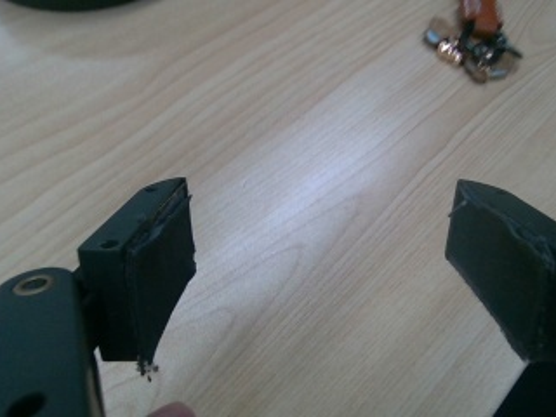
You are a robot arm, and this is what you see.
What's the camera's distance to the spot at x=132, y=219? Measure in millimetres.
84 mm
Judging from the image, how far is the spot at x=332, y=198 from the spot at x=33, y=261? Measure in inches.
5.3 in
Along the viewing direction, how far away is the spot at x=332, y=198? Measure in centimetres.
18.3 cm
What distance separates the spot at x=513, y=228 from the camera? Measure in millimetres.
78 mm
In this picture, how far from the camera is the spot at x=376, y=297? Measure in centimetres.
16.3 cm
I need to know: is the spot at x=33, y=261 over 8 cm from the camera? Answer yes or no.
yes
